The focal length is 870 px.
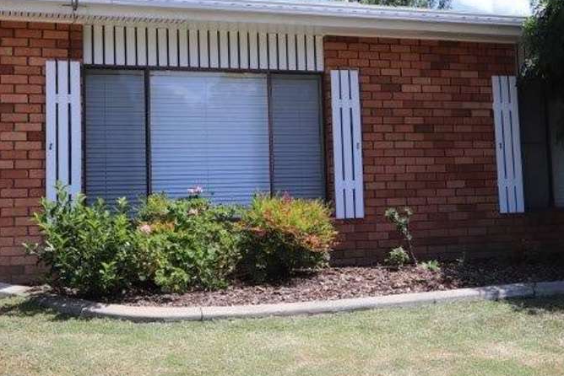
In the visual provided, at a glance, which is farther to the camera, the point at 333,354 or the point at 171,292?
the point at 171,292

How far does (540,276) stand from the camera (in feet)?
27.5

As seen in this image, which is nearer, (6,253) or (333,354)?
(333,354)

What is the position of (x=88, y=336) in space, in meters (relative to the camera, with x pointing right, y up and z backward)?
(-1.34, -1.03, -6.21)

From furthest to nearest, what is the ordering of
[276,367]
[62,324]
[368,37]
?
[368,37] > [62,324] > [276,367]

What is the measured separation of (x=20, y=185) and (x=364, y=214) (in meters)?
3.60

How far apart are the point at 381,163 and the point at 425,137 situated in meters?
0.65

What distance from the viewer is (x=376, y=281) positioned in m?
8.16

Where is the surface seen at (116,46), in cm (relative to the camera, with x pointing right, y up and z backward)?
(-169, 146, -893)

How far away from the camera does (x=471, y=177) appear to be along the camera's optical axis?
10.0 meters

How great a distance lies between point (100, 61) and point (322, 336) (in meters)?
4.13

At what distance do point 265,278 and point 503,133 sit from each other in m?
3.76

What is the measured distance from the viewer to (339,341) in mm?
6081

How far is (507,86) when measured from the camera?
10.2 metres

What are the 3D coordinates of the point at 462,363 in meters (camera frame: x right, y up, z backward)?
(1.14, -1.11, -5.49)

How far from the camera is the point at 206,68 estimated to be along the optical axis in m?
9.23

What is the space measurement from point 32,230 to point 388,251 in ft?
12.4

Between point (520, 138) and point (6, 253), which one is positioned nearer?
point (6, 253)

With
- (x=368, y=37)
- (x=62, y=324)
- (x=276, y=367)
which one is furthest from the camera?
(x=368, y=37)

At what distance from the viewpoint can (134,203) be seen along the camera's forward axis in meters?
9.01

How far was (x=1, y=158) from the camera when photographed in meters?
8.48

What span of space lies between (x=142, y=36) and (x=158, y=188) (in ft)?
5.21

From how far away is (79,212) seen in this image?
7515mm
